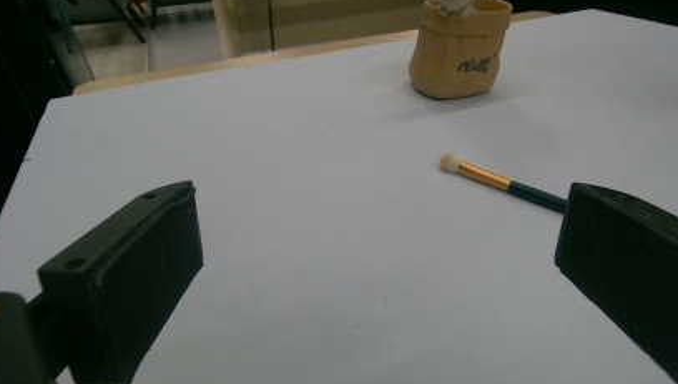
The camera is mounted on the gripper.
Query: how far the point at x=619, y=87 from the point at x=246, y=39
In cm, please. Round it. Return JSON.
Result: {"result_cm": 146}
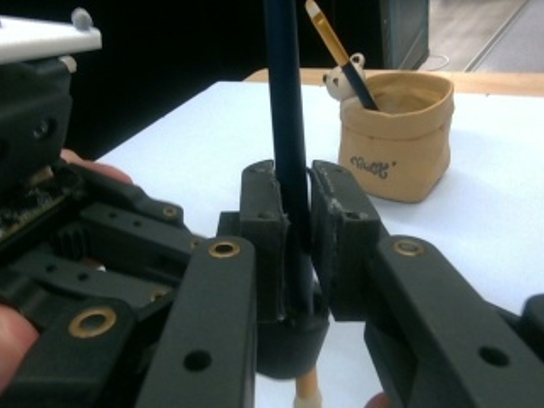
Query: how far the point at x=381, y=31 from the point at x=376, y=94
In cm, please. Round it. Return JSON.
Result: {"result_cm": 134}
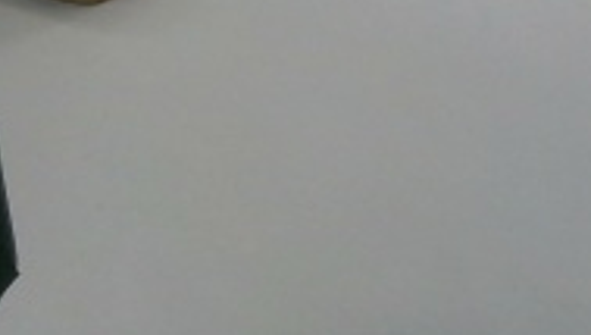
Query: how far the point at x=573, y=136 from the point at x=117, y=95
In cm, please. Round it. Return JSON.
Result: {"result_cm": 19}
